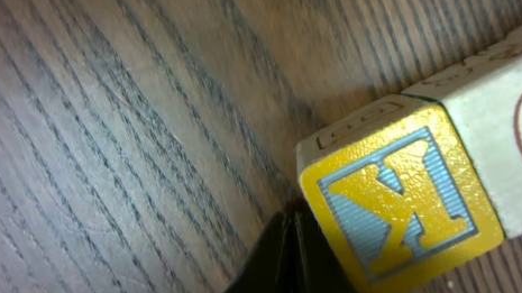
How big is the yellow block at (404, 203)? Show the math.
Physical size ≈ 3.2 cm
Edge pixels: (329, 243), (473, 169)
Size in pixels = sqrt((473 - 329)^2 + (243 - 169)^2) = 162 px
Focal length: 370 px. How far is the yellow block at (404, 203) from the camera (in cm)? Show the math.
Depth = focal length * physical size / size in pixels = 370 * 3.2 / 162 = 7.3 cm
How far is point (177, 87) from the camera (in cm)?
9.7
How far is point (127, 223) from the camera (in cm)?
10.0
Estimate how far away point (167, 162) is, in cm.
9.9
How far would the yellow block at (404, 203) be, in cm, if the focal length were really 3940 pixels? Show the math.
Depth = focal length * physical size / size in pixels = 3940 * 3.2 / 162 = 77.8 cm
